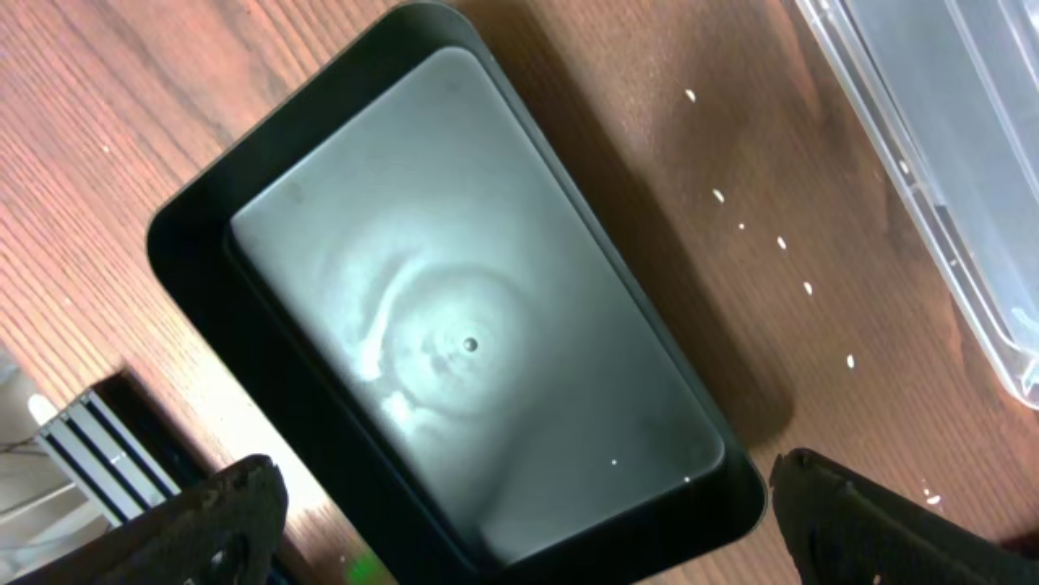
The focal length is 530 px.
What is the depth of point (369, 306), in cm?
27.7
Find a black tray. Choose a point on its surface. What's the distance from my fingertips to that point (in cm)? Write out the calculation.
Where the fingertips would meet: at (518, 480), depth ≈ 9.5 cm
Black tray: at (395, 275), depth ≈ 27.1 cm
Ahead = object depth - fingertip depth = 27.1 - 9.5 = 17.6 cm
Right of the fingertips ≈ -6.5 cm
Down from the fingertips ≈ -4.3 cm
Distance = √(ahead² + right² + down²) = √(17.6² + (-6.5)² + (-4.3)²) = 19.2 cm
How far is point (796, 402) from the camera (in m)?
0.262
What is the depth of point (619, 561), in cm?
27.0
